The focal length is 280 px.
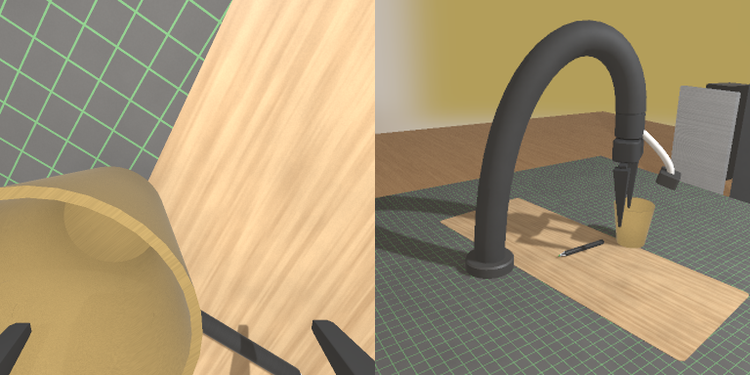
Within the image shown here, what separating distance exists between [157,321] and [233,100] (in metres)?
0.108

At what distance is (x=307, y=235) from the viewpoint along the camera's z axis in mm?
166

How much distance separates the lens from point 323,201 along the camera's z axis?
0.161 metres

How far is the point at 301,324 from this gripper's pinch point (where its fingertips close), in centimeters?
12.5

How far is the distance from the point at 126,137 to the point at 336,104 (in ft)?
0.360

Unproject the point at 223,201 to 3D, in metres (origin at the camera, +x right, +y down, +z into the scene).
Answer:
(0.020, 0.008, 0.158)

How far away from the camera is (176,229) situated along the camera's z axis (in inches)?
6.34

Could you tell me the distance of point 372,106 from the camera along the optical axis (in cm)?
14.8

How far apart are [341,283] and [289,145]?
0.095m

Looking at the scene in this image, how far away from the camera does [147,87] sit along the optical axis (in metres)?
0.140

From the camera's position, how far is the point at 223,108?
144 millimetres

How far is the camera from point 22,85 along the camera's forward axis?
5.36 inches

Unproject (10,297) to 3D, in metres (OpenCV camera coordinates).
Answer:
(-0.071, 0.044, 0.108)

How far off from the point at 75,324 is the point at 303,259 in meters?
0.130

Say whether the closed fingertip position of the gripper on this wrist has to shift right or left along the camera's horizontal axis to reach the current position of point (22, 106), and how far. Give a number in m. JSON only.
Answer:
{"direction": "left", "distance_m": 0.080}

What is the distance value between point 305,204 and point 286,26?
93 millimetres

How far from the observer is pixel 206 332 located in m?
0.168

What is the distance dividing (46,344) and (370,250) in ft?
0.584

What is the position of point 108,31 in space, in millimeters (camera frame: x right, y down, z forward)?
(-38, -75, 132)

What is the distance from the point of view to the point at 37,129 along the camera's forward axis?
14.2 centimetres

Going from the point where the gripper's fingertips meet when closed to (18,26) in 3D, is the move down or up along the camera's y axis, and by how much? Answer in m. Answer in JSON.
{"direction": "up", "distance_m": 0.125}

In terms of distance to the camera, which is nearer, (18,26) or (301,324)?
(18,26)

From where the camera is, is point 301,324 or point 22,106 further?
point 301,324
